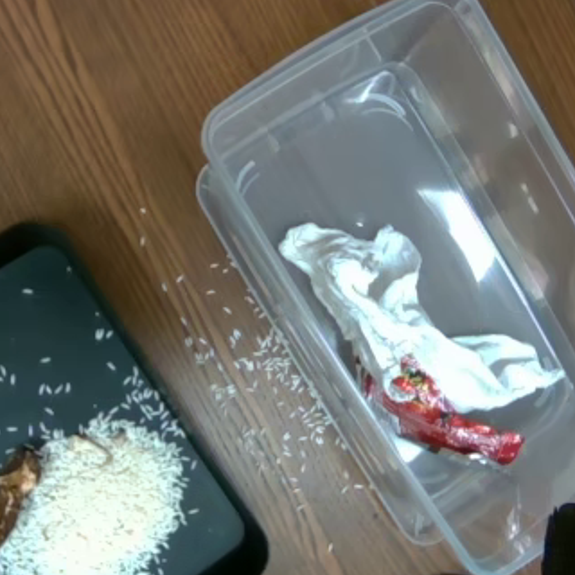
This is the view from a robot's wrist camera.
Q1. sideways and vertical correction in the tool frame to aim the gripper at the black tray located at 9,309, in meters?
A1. 0.17 m left, 0.09 m down

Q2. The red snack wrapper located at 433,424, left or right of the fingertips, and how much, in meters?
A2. 0.11 m right

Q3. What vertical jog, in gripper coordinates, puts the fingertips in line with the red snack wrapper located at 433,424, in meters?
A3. 0.17 m down

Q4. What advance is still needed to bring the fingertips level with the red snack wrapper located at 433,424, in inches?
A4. Approx. 10 in

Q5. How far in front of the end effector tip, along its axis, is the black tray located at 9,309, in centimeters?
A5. Approx. 28 cm

